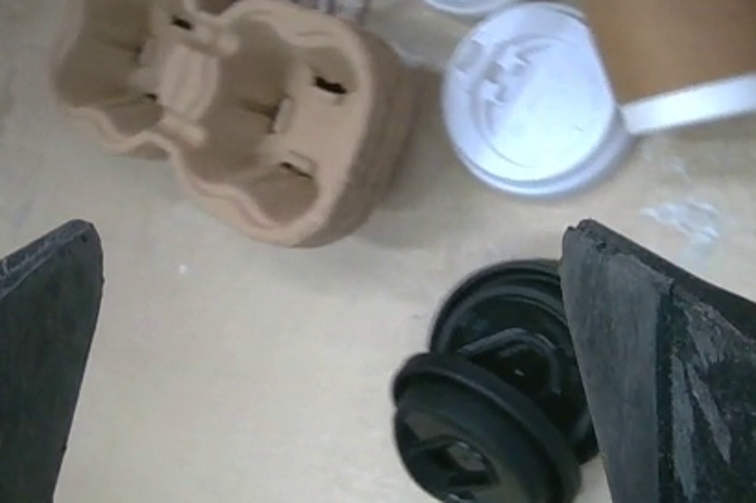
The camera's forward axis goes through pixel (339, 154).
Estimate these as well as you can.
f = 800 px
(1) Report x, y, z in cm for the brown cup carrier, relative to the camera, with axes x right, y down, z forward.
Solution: (-4.1, -3.0, 40.4)
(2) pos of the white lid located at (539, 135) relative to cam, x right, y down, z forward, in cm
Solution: (8.9, -0.8, 35.6)
